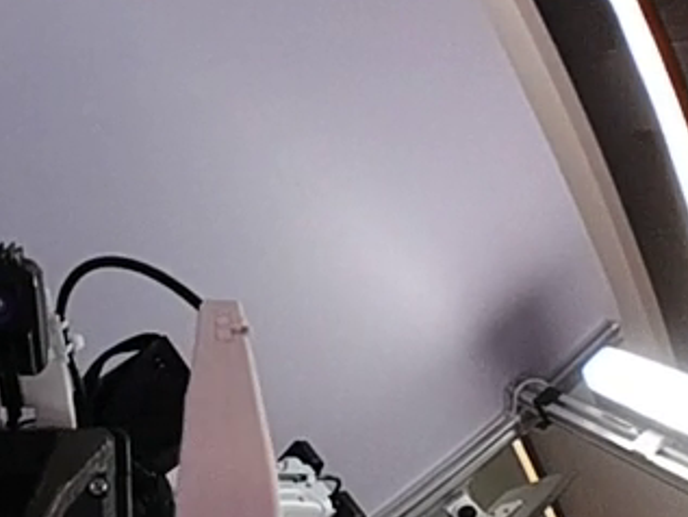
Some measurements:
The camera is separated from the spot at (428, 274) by 89.1 cm.
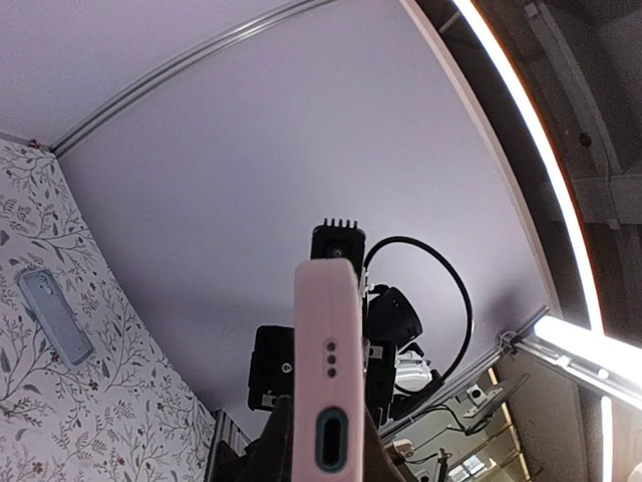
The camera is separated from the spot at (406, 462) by 78.9 cm.
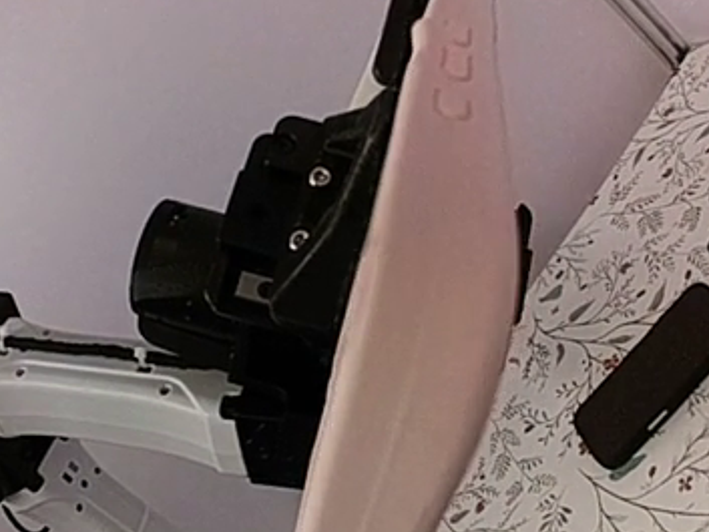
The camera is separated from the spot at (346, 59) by 70.8 cm.
